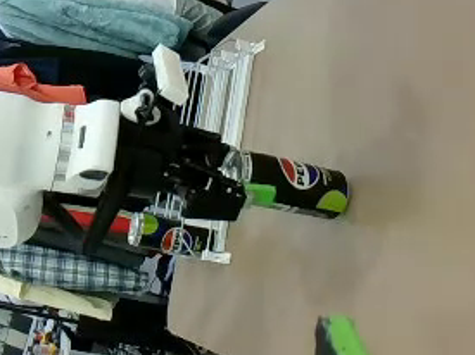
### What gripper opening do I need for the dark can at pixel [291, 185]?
About 52 millimeters

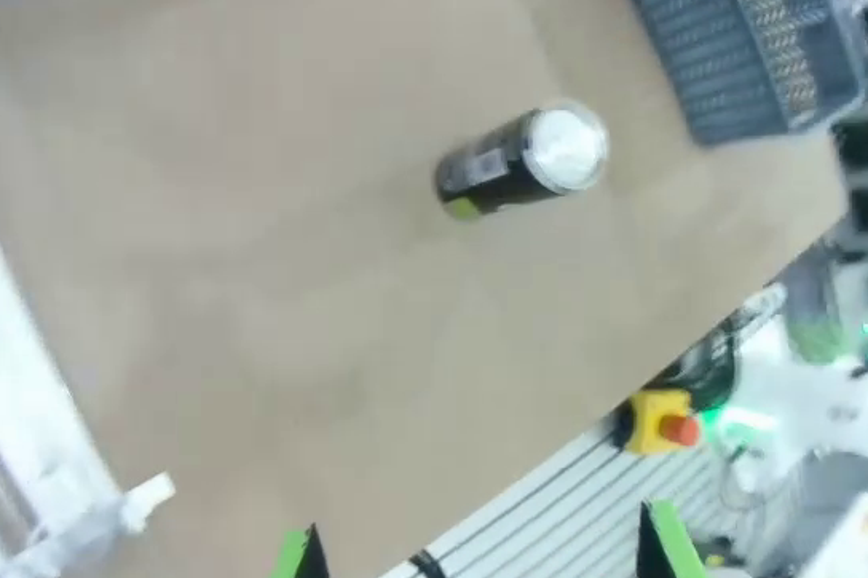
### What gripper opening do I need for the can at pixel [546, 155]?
About 50 millimeters

